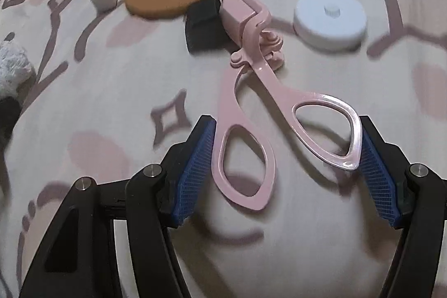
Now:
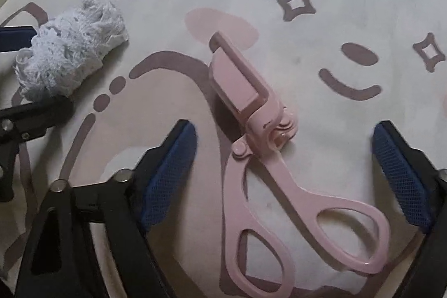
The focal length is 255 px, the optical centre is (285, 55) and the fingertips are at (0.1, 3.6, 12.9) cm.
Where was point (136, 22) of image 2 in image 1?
[35, 146]
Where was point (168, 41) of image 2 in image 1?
[57, 172]
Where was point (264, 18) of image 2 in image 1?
[135, 142]
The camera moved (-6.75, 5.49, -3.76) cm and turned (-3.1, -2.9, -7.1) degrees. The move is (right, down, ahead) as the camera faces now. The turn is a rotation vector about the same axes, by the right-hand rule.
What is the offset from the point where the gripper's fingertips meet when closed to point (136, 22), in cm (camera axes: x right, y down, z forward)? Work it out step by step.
Same point in image 1: (35, 146)
Lens distortion: too large to triangulate
Depth ≈ 15.1 cm
Right of the camera ≈ -10.1 cm
Down from the camera ≈ -2.2 cm
Offset = (right, down, depth) - fingertips = (-10.1, -2.2, 15.1) - (0.1, 3.6, 12.9) = (-10.2, -5.8, 2.2) cm
Is that point where the fingertips would close? no
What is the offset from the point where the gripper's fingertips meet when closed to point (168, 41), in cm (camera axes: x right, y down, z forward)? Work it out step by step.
Same point in image 1: (57, 172)
Lens distortion: too large to triangulate
Depth ≈ 14.4 cm
Right of the camera ≈ -7.2 cm
Down from the camera ≈ -0.8 cm
Offset = (right, down, depth) - fingertips = (-7.2, -0.8, 14.4) - (0.1, 3.6, 12.9) = (-7.3, -4.4, 1.5) cm
Is that point where the fingertips would close? no
